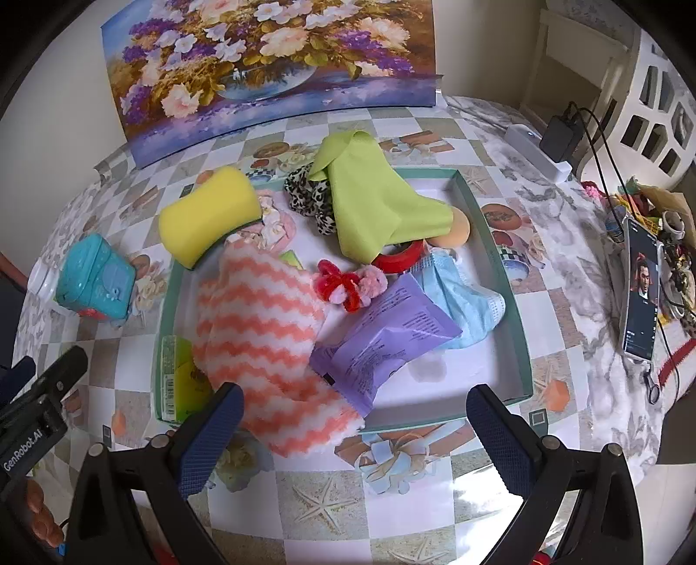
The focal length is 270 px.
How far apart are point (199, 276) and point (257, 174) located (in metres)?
0.156

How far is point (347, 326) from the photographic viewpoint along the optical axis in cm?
20.9

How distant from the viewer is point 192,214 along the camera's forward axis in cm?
19.8

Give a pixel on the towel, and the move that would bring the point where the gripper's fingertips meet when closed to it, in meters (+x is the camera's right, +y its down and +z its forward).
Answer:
(257,322), offset (-0.058, -0.027, 0.022)

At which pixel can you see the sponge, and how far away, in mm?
(209, 213), 197 mm

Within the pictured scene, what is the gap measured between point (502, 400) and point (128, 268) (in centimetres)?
41.1

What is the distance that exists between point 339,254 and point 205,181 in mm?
247

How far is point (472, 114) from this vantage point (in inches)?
13.65

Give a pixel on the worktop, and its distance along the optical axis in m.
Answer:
(435,491), 0.156 m

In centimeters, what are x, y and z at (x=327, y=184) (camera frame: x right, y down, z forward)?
(-2.0, -9.8, 19.9)

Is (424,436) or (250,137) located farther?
(250,137)

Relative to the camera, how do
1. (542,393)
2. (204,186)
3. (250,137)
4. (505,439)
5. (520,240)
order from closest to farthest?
(505,439) < (542,393) < (204,186) < (520,240) < (250,137)

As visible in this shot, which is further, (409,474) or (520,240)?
(520,240)

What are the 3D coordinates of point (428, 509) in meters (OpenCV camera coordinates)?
(0.056, 0.151, 0.151)

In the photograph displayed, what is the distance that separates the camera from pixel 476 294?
18.8 centimetres

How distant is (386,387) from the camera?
0.190 meters

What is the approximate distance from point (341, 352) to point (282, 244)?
4.75 inches

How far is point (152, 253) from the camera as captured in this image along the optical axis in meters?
0.266

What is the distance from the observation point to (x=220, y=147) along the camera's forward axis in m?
0.341

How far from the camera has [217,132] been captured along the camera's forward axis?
1.164 feet

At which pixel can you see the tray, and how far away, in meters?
[486, 243], 0.213 meters
